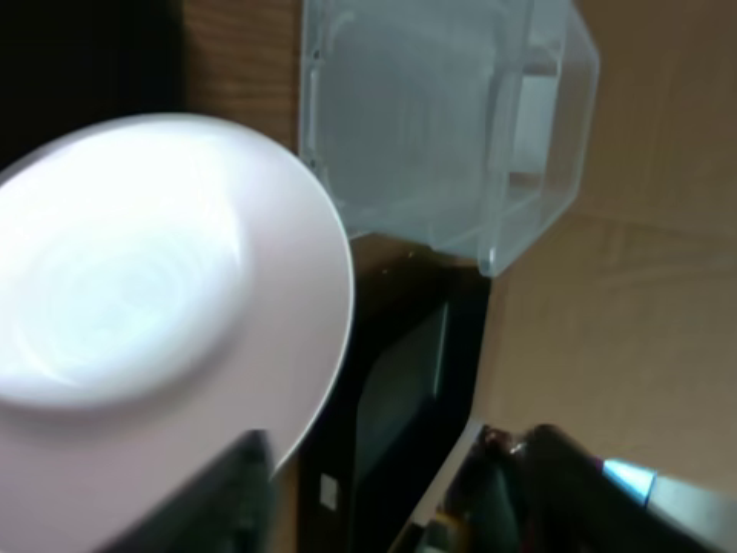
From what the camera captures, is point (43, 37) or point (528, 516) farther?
point (43, 37)

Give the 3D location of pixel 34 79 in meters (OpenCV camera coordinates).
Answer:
(-0.091, -0.054, 0.139)

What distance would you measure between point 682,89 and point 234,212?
0.700 m

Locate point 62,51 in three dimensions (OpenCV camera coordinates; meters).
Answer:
(-0.086, -0.064, 0.143)

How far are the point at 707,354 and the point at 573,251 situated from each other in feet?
0.796

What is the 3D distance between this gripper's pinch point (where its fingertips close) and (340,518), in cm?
24.3

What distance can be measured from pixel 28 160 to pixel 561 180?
0.446 meters

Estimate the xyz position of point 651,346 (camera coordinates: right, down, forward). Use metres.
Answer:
(0.434, 0.107, 0.741)

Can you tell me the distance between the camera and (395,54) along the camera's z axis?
1.023 feet

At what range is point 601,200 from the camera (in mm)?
724

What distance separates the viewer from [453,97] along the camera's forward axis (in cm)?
41.2

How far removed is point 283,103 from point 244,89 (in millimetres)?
26

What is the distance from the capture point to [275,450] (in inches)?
6.81

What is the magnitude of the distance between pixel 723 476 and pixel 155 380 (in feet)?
2.893

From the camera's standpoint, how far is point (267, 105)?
22.4cm

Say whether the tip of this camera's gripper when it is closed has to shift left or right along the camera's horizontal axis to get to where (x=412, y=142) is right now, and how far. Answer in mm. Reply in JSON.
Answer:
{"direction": "right", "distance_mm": 29}

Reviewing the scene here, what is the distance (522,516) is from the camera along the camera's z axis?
78mm

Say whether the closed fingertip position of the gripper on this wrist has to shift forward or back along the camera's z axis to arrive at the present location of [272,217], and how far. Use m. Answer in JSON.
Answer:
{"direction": "forward", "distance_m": 0.075}

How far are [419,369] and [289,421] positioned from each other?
321mm

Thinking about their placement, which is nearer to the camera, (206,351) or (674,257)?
(206,351)

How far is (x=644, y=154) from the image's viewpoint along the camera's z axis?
0.683 metres

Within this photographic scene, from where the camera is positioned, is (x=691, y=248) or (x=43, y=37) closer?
(x=43, y=37)

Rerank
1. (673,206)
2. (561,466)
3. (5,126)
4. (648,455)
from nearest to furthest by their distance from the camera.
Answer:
(561,466)
(5,126)
(673,206)
(648,455)

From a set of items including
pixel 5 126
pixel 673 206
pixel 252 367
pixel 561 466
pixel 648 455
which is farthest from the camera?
pixel 648 455

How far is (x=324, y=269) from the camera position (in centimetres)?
17.4

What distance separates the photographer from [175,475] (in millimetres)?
165

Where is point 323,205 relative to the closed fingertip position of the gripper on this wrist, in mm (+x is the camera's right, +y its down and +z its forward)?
(-18, -56, 63)
